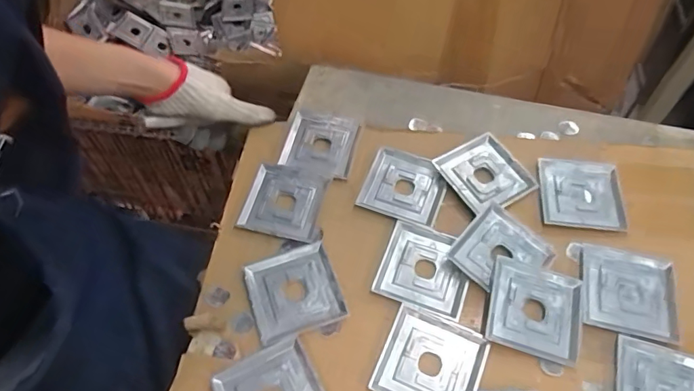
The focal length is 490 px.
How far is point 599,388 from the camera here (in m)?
0.45

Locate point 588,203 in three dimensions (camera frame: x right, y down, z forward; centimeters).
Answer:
(26.9, 1.0, 55.1)

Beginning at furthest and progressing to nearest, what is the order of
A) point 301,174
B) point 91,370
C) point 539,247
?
point 301,174, point 539,247, point 91,370

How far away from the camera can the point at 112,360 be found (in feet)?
1.52

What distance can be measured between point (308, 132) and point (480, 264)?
0.26m

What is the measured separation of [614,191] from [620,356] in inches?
7.48

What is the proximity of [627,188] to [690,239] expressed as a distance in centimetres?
8.0

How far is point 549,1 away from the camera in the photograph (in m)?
0.71

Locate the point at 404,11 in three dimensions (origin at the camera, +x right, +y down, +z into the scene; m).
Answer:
(0.085, -0.272, 0.732)

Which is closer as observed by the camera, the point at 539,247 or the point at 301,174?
the point at 539,247

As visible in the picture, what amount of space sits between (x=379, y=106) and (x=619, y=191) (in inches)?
11.77

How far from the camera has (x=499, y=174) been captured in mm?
570

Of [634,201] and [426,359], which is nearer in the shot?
[426,359]

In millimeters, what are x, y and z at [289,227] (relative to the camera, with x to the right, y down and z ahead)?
(-64, 35, 538)

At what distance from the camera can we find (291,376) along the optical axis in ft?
1.47

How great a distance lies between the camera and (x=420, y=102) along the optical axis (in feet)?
2.10

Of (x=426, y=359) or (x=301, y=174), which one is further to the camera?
(x=301, y=174)

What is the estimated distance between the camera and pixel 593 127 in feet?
2.03

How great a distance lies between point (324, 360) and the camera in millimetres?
458

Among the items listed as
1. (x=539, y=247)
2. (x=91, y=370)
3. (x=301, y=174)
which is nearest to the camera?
(x=91, y=370)

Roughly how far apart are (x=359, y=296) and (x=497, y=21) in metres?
0.49

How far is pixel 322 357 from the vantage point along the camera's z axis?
0.46 meters

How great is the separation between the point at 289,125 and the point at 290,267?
0.20 m
